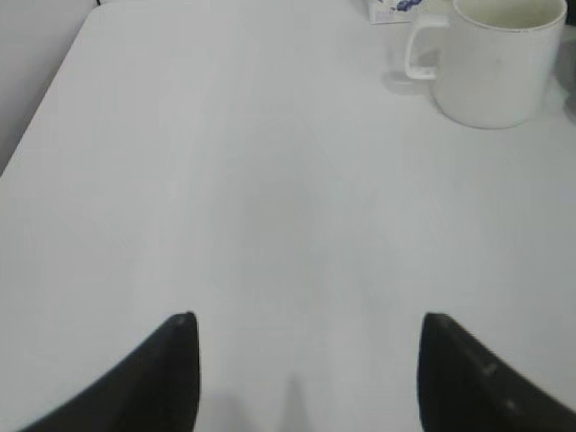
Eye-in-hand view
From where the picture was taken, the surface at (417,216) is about 365mm away.
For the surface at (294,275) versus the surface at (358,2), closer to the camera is the surface at (294,275).
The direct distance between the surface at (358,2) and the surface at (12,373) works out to 486mm.
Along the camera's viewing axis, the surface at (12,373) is 312mm out.
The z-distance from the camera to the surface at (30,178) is 424mm.
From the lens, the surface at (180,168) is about 419mm away.
